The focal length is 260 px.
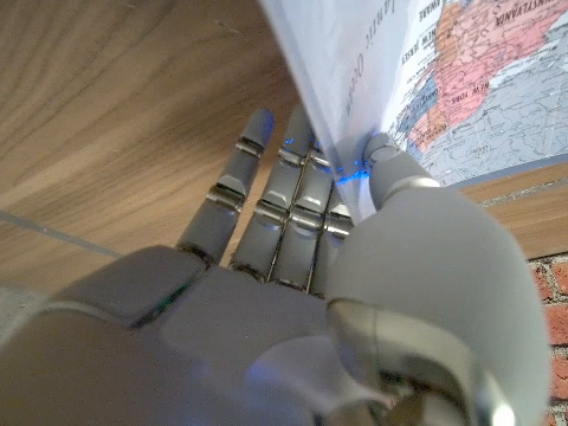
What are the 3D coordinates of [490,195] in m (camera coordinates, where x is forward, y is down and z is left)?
(0.275, -0.018, -0.233)

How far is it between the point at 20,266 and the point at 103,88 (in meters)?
0.347

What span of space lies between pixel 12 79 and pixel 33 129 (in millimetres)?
37

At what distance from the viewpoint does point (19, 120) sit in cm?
19.3

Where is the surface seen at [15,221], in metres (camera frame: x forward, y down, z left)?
(0.295, 0.009, 0.268)

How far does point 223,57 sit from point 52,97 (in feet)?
0.361

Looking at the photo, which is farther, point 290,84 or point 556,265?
point 556,265

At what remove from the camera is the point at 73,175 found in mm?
239

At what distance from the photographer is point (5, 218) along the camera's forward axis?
288 mm

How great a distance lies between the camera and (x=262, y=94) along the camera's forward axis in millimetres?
177

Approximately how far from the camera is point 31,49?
156mm

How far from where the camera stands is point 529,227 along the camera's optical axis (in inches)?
13.43

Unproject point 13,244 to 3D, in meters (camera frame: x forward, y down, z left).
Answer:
(0.334, 0.034, 0.308)

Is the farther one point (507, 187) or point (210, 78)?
point (507, 187)

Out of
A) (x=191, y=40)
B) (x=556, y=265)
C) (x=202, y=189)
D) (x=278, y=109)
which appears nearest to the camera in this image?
(x=191, y=40)

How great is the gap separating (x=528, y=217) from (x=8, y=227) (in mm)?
606

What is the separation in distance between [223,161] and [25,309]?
44.8cm

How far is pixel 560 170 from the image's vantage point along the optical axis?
24.0 centimetres

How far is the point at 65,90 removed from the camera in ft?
0.576

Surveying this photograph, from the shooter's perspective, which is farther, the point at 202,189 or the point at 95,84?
the point at 202,189

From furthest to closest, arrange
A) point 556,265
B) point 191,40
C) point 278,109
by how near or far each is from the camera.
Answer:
point 556,265
point 278,109
point 191,40

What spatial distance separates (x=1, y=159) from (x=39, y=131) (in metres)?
0.050

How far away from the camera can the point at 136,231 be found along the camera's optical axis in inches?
12.54
